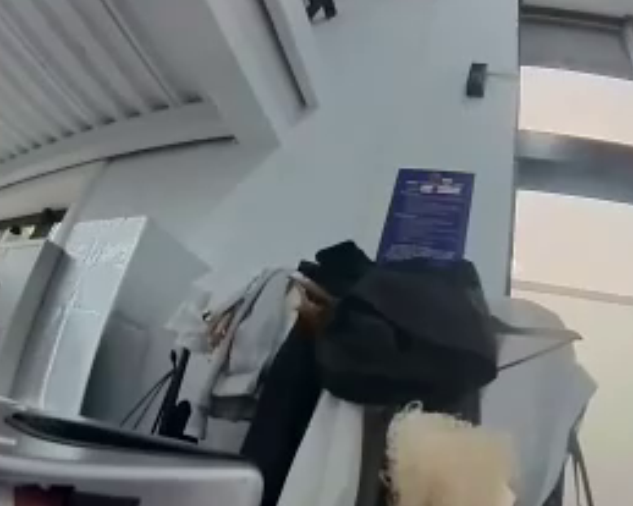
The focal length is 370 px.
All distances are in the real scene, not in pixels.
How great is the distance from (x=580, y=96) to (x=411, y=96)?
1217 mm

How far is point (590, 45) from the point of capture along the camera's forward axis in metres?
2.220

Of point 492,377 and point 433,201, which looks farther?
point 433,201

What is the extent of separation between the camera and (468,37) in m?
1.883

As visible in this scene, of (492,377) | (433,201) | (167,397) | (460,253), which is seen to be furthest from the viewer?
(433,201)

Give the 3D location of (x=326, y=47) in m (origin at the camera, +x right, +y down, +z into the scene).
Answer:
(0.005, -1.242, 2.223)

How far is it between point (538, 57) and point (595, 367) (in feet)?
7.378

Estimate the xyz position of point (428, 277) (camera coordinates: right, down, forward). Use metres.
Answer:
(0.253, 0.051, 0.816)

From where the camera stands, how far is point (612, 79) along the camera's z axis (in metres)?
1.942

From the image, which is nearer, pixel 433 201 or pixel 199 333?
pixel 199 333

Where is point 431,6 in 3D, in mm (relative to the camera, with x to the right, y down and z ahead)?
(634, -1653, 2217)

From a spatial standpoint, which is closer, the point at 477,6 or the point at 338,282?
the point at 338,282

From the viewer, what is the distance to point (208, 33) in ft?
4.543

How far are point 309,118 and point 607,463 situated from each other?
1.992 m

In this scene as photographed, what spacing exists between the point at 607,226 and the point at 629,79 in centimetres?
141.7

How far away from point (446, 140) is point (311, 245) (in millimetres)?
699

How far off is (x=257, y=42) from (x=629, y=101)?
2.179m

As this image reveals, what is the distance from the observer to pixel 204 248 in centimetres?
159.2

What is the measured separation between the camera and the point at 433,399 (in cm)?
59.5

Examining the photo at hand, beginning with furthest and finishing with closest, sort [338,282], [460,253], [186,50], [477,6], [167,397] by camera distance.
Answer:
1. [477,6]
2. [186,50]
3. [460,253]
4. [167,397]
5. [338,282]

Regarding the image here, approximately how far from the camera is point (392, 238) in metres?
1.280

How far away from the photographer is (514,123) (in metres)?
1.422

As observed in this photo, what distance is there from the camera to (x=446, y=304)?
69.9cm
